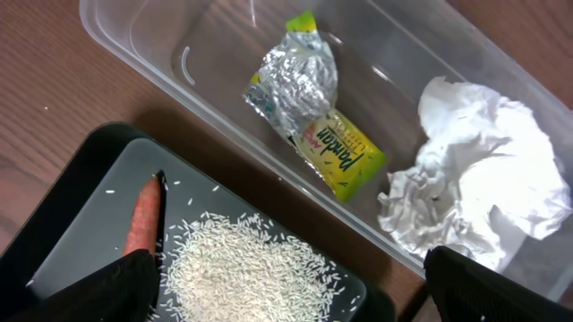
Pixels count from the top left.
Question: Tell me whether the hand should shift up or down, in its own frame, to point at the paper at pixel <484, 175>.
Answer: In the end effector's frame, the vertical direction toward the paper at pixel <484, 175> is down.

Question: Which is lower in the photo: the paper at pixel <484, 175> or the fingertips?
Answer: In the photo, the fingertips appear lower than the paper at pixel <484, 175>.

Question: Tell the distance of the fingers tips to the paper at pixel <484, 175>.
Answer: The distance separating the paper at pixel <484, 175> from the fingertips is 183 millimetres.

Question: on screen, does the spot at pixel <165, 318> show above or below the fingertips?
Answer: The spot at pixel <165, 318> appears below the fingertips in the shot.

